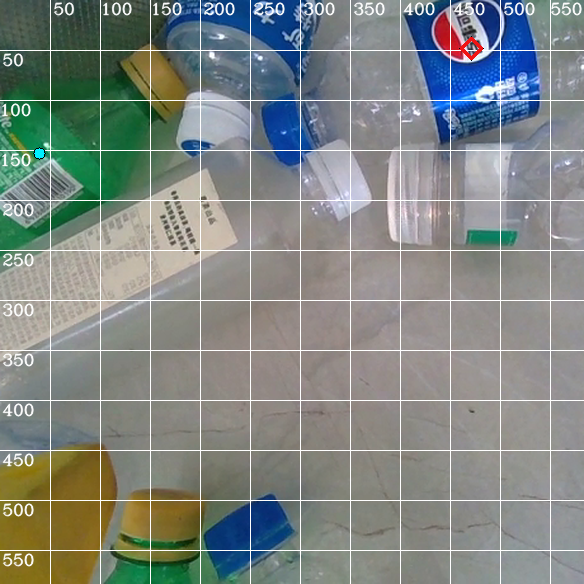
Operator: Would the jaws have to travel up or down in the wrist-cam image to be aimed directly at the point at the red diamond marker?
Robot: Up
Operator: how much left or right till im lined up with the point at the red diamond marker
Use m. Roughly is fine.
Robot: 0.04 m right
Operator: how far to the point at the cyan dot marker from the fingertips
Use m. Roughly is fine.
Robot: 0.19 m
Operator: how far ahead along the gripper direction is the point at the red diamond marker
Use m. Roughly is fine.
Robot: 0.14 m
